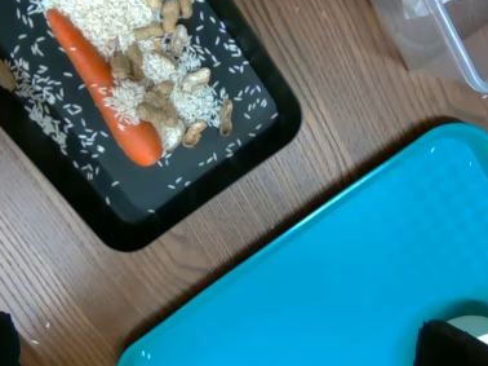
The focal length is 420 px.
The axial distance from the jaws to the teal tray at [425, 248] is 26.3 centimetres.
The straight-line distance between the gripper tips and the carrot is 24.7 centimetres.
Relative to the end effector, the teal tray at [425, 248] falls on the right.
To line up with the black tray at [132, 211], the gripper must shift left.
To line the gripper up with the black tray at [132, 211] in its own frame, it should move 7.5 centimetres left and 10.8 centimetres down.
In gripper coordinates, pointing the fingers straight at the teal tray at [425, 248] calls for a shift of 19.8 centimetres right and 15.6 centimetres down.
